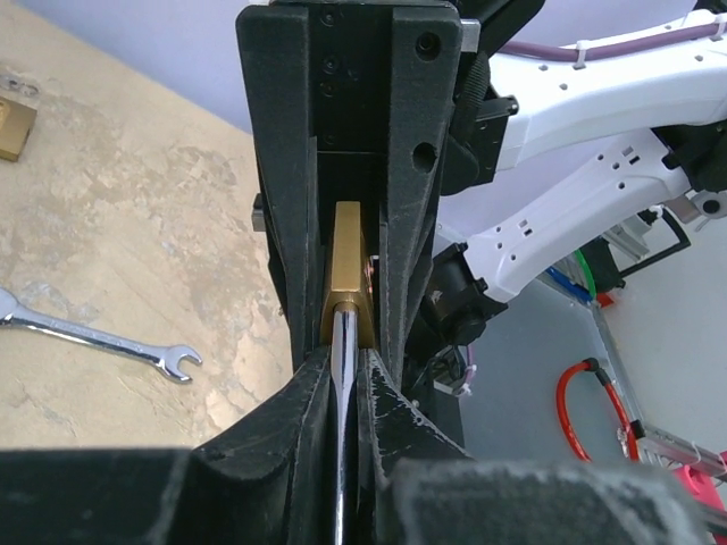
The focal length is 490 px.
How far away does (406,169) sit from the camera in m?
0.15

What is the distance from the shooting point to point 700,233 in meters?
2.69

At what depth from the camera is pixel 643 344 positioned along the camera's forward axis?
2655 mm

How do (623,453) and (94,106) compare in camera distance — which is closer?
(94,106)

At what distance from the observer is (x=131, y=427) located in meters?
0.36

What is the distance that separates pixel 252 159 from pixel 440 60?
53.1 cm

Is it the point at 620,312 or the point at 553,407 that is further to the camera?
the point at 620,312

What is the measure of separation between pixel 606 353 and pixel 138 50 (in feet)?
3.03

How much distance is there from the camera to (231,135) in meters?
0.65

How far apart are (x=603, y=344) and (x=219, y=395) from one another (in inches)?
31.04

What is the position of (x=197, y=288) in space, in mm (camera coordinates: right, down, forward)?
(-160, 16, 473)

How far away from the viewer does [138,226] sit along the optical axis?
0.47m

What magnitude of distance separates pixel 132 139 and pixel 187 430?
1.080 feet

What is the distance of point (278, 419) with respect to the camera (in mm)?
86

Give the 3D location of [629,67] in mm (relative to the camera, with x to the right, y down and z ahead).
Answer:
(174, -134, 314)

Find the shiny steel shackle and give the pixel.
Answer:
(342,433)

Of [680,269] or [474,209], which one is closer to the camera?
[474,209]

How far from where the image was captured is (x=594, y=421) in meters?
0.75
